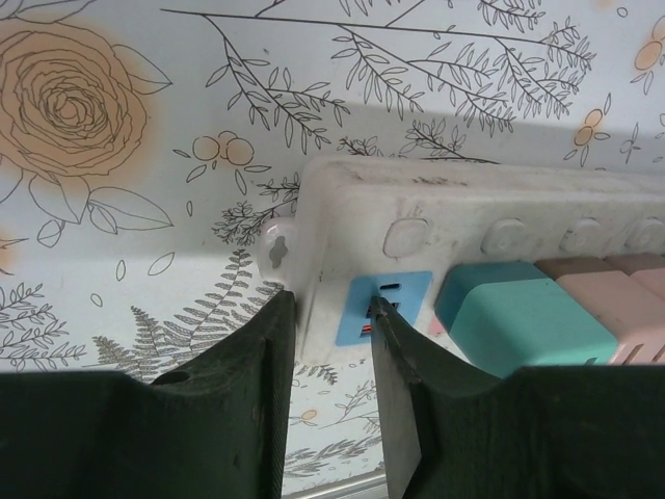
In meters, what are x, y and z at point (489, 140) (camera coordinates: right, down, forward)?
(0.065, -0.044, 0.163)

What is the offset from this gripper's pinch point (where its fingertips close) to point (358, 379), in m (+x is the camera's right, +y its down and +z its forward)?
(0.016, 0.054, 0.078)

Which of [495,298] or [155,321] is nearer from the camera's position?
[495,298]

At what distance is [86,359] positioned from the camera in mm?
158

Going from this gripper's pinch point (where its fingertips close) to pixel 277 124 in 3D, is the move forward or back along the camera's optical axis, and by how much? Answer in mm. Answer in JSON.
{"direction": "back", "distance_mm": 18}

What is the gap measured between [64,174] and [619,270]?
202 millimetres

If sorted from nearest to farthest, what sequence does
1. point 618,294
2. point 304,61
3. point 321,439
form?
point 304,61 < point 618,294 < point 321,439

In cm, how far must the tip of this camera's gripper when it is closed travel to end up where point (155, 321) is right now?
7.1

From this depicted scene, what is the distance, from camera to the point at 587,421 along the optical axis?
36 mm

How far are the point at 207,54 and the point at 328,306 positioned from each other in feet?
0.281

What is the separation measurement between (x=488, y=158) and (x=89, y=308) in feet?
0.543

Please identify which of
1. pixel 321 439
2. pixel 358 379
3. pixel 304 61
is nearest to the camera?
pixel 304 61

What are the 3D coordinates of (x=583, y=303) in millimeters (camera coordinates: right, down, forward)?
(91, 19, 144)

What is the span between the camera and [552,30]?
0.145m

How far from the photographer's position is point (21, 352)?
147 millimetres

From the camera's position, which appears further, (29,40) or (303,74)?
(303,74)

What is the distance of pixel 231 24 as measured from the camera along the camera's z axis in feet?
0.365

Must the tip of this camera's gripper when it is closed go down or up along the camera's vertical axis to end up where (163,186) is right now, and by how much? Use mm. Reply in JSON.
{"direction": "up", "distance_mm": 39}

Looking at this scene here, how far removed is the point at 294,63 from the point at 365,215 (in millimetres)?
51

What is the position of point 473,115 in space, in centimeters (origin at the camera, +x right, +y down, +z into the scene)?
(5.5, -5.1, 15.4)

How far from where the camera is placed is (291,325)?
0.138 meters

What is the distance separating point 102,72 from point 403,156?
101 millimetres

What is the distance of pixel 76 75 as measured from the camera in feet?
0.348

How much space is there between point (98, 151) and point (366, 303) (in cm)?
9.8

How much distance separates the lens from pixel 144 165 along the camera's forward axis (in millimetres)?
125

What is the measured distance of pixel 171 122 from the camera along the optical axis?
0.394 ft
